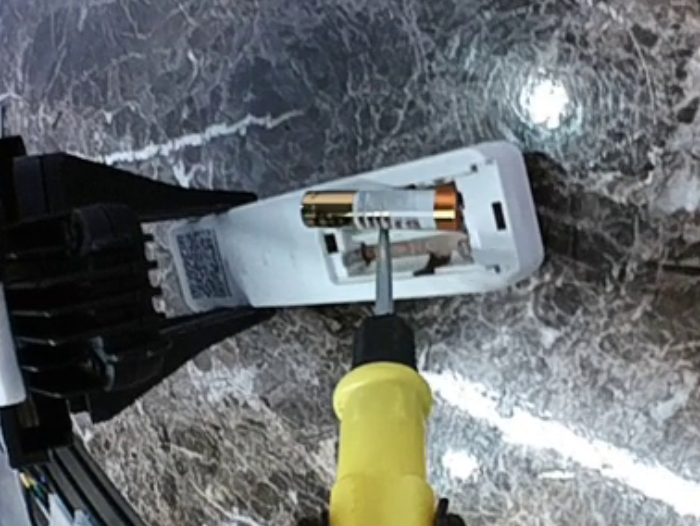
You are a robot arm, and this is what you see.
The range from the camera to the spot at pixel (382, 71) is twenty centimetres.
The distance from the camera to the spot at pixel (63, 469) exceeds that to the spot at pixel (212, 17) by sixteen centimetres.
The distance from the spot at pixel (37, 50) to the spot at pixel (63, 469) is thirty-three centimetres.
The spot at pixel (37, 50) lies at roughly forty-five centimetres from the camera.
